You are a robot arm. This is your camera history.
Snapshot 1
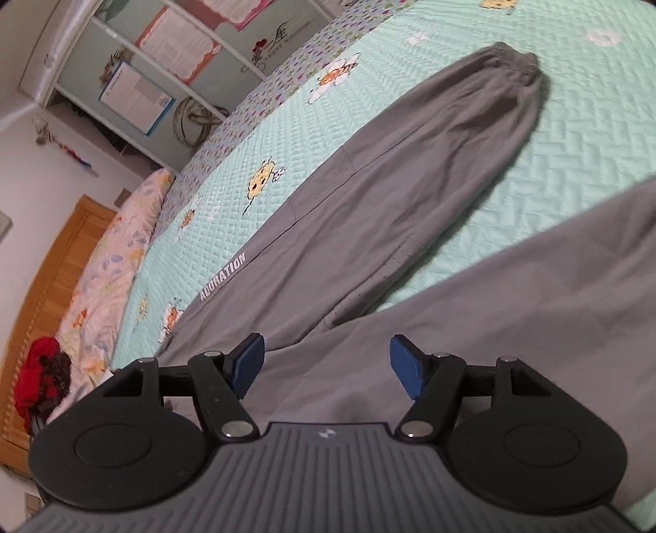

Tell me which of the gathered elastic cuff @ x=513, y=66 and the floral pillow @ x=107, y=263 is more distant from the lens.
the floral pillow
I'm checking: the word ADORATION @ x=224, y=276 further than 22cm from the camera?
yes
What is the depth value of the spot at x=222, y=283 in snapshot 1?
44.4cm
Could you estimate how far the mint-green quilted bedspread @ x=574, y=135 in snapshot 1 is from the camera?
18.0cm
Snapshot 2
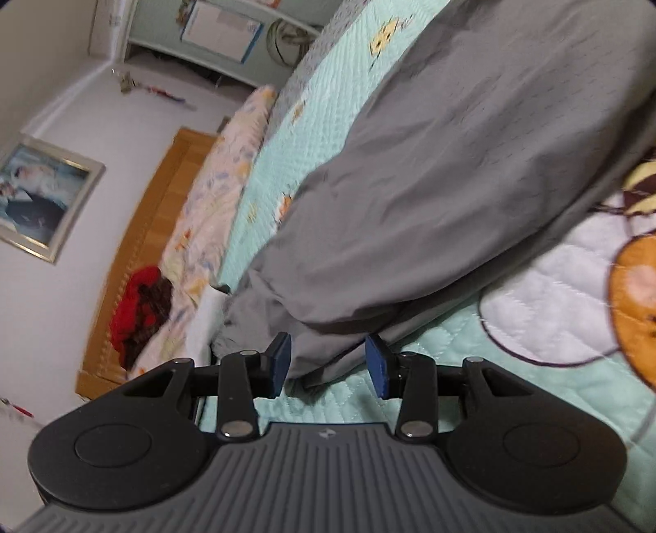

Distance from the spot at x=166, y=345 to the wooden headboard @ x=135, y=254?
76.3cm
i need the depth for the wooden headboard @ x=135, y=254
135.1cm
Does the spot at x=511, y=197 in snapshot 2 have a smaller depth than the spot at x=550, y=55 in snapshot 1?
yes
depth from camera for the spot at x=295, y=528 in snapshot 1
3.4cm
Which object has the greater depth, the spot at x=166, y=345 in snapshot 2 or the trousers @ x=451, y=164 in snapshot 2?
the spot at x=166, y=345 in snapshot 2
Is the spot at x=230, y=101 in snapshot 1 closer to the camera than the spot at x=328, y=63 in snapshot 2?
no
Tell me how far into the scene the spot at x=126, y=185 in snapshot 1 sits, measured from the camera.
215.7cm
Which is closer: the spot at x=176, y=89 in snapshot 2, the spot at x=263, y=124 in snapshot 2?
the spot at x=263, y=124 in snapshot 2
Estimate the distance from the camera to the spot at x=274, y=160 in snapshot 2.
79.6cm
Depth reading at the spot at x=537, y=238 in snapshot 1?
16.0cm
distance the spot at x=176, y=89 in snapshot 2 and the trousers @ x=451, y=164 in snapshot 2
275.3cm
